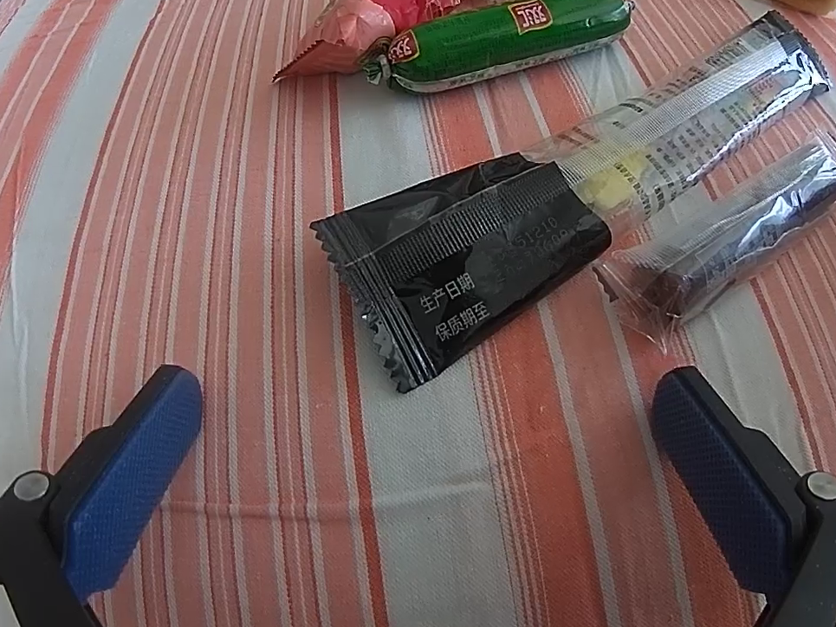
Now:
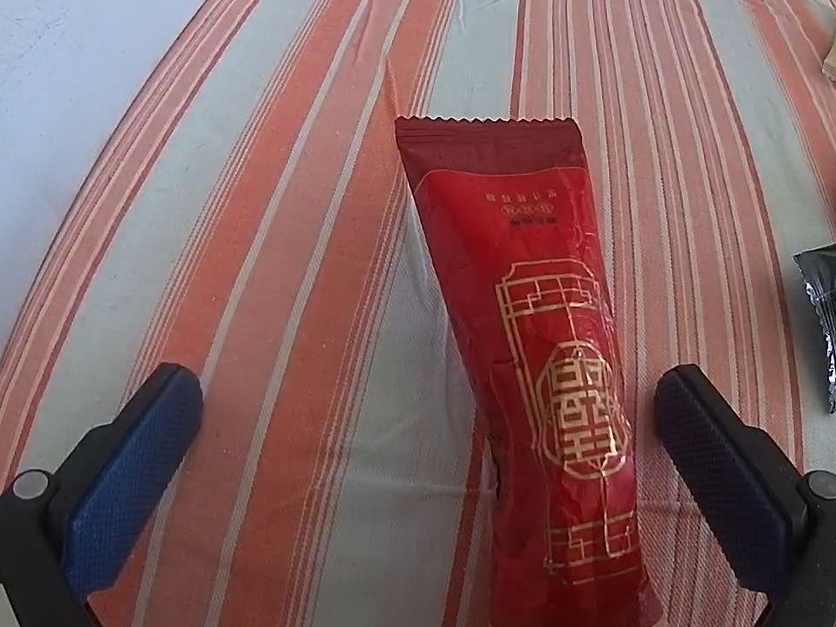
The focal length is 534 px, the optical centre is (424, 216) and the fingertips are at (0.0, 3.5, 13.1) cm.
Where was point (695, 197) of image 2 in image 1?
[252, 183]
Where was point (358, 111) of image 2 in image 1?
out of view
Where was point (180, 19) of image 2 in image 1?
out of view
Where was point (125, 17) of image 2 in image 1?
out of view
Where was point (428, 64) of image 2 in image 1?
[50, 127]
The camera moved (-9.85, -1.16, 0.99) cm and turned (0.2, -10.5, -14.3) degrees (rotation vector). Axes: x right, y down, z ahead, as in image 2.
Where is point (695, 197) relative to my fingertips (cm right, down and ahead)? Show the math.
In image 1: (252, 183)
Lens distortion: too large to triangulate
Depth ≈ 14.4 cm
Right of the camera ≈ 8.0 cm
Down from the camera ≈ -0.5 cm
From the fingertips = (right, down, depth) - fingertips = (8.0, -0.5, 14.4) - (0.0, 3.5, 13.1) = (8.0, -4.0, 1.3) cm
Would closing now pinch that exact spot? no
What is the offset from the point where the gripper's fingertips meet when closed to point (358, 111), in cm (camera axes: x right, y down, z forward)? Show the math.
In image 1: out of view, so can't triangulate
Depth ≈ 16.4 cm
Right of the camera = (x - centre x) * depth / focal length = (358 - 424) * 16.4 / 534 = -2.0 cm
Down from the camera = (y - centre y) * depth / focal length = (111 - 216) * 16.4 / 534 = -3.2 cm
From the fingertips = (right, down, depth) - fingertips = (-2.0, -3.2, 16.4) - (0.0, 3.5, 13.1) = (-2.0, -6.7, 3.3) cm
Would closing now pinch that exact spot? no
